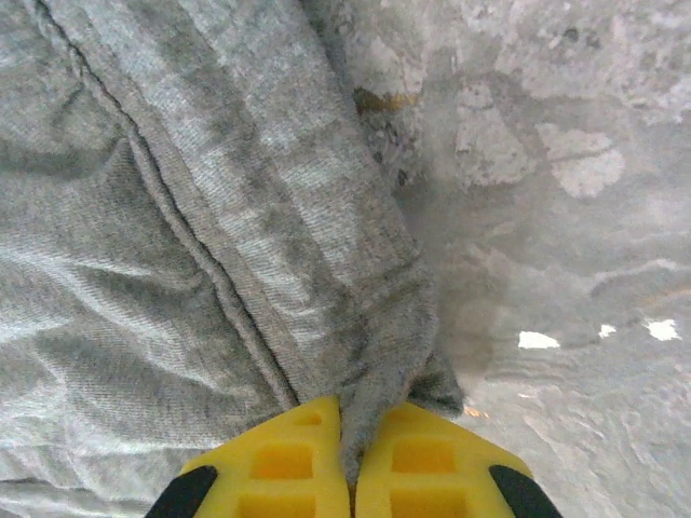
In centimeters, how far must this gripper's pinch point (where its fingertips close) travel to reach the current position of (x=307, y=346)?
1.9

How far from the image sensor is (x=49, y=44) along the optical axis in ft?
0.336

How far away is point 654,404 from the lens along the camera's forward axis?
0.295ft

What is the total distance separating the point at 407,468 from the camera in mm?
72

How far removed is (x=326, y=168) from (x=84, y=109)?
0.215 ft

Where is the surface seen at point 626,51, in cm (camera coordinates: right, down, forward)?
(4.7, -3.5, 7.0)

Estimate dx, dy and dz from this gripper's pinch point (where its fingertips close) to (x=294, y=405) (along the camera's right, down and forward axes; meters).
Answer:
(-0.014, 0.001, 0.012)

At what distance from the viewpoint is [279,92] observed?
0.287 ft

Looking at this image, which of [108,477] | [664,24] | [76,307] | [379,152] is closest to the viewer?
[664,24]

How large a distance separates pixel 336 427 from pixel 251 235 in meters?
0.045

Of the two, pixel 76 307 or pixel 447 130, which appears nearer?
pixel 447 130

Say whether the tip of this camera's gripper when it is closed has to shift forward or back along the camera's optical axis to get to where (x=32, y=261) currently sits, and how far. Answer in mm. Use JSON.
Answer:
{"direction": "forward", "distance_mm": 19}

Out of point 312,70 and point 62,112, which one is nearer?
point 312,70

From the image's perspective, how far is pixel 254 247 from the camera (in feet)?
0.317

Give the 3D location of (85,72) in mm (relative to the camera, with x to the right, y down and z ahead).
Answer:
(-63, -45, 100)

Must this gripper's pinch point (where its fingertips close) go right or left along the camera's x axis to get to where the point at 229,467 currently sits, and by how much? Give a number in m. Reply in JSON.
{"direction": "left", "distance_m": 0.019}

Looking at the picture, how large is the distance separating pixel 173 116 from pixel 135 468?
0.110 m

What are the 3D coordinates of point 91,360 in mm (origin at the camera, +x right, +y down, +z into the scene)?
(-73, 29, 119)

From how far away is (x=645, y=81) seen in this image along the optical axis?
0.071 m

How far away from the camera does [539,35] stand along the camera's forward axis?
73mm

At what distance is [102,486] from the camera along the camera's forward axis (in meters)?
0.138

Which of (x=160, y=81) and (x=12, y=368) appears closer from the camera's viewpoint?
(x=160, y=81)

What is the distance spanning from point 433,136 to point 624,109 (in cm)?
3.3

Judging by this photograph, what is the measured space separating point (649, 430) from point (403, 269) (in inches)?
2.57

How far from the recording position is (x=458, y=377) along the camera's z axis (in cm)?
10.3

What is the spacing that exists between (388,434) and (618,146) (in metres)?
0.066

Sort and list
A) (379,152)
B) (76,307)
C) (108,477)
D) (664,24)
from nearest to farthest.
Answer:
1. (664,24)
2. (379,152)
3. (76,307)
4. (108,477)
